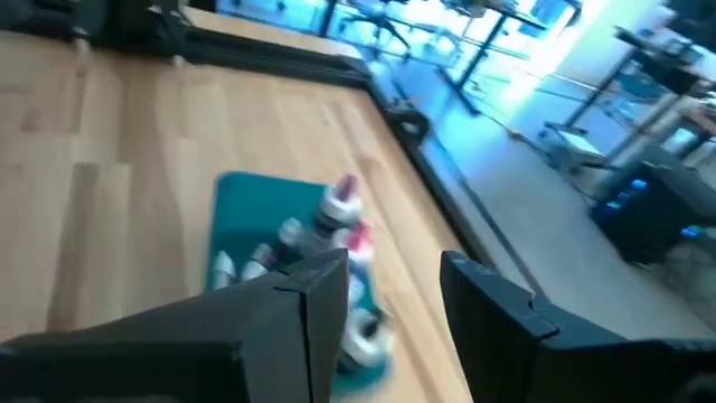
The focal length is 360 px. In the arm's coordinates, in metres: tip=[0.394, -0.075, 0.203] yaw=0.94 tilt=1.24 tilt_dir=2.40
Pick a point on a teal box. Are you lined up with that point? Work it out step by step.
Teal box: pixel (242, 213)
Where the gripper would land if lowered straight down: below the picture
Offset right in the picture: about -0.072 m
Offset up in the picture: about 0.180 m
Picture right, in the arm's axes = (cos(yaw), sin(yaw)) = (cos(0.94), sin(0.94)) = (0.590, 0.808)
Picture up, in the arm's axes = (-sin(yaw), cos(yaw)) = (-0.808, 0.590)
Move = offset right * picture right + offset up * picture up = -0.072 * (0.590, 0.808) + 0.180 * (-0.808, 0.590) = (-0.188, 0.048) m
Goal = tip + move = (0.394, -0.075) + (-0.188, 0.048) = (0.206, -0.027) m
Length of the move = sqrt((-0.188)^2 + 0.048^2) = 0.194 m
Lined up (within 0.02 m)? 0.194 >= 0.02, so no
